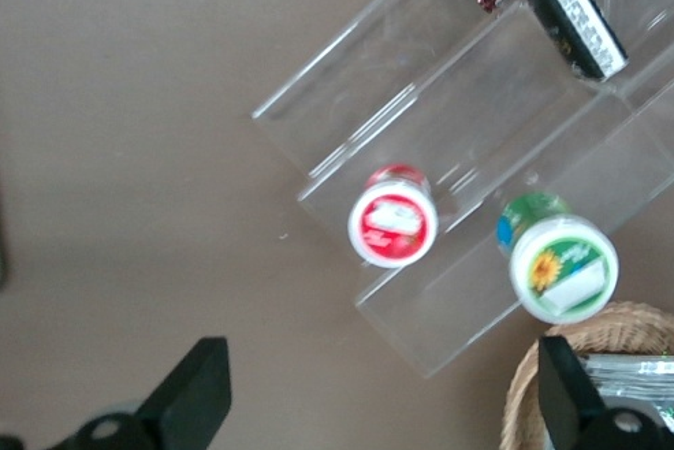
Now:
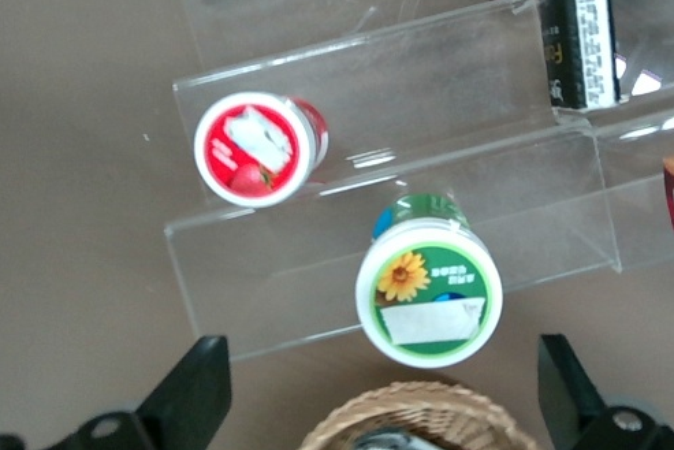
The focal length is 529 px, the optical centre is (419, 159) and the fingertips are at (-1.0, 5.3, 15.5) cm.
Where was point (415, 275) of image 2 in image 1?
[550, 267]
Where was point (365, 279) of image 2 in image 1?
[520, 284]
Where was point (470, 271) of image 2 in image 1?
[584, 247]
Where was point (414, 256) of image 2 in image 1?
[544, 255]
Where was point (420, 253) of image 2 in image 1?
[547, 252]
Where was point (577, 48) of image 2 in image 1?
[579, 39]
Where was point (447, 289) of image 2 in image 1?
[575, 266]
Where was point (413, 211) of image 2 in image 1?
[522, 218]
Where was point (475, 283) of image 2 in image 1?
[590, 254]
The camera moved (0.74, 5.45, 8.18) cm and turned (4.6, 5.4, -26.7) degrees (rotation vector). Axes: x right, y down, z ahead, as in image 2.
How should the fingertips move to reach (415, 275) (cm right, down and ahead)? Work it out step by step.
In image 1: (550, 267)
Lens distortion: small
Without the rotation = (550, 267) rotated by (-4.6, -5.4, 26.7) degrees = (430, 346)
Disparity in y = 346 - 275 = 71 px
Pixels from centre = 346 - 159 = 187 px
Depth = (focal length · move down - pixels from centre · move ahead) / disparity = (529 · 5.45 - 187 · 8.18) / 71 = (2883.05 - 1529.66) / 71 = 1353.39 / 71 = 19.1 cm
Right of the camera = (x - centre x) · depth / focal length = (415 - 419) · 19.1 / 529 = -0.1 cm
Down from the camera = (y - centre y) · depth / focal length = (275 - 159) · 19.1 / 529 = 4.2 cm
From the fingertips = (right, down, depth) - fingertips = (-0.1, 4.2, 19.1) - (-1.0, 5.3, 15.5) = (0.9, -1.1, 3.6) cm
Is that point where the fingertips would close? no
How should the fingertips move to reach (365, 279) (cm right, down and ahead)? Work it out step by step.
In image 1: (520, 284)
Lens distortion: small
Without the rotation = (520, 284) rotated by (-4.6, -5.4, 26.7) degrees = (395, 349)
Disparity in y = 349 - 279 = 70 px
Pixels from centre = 349 - 159 = 190 px
Depth = (focal length · move down - pixels from centre · move ahead) / disparity = (529 · 5.45 - 190 · 8.18) / 70 = (2883.05 - 1554.2) / 70 = 1328.85 / 70 = 19.0 cm
Right of the camera = (x - centre x) · depth / focal length = (365 - 419) · 19.0 / 529 = -1.9 cm
Down from the camera = (y - centre y) · depth / focal length = (279 - 159) · 19.0 / 529 = 4.3 cm
From the fingertips = (right, down, depth) - fingertips = (-1.9, 4.3, 19.0) - (-1.0, 5.3, 15.5) = (-0.9, -1.0, 3.5) cm
Is that point where the fingertips would close? no
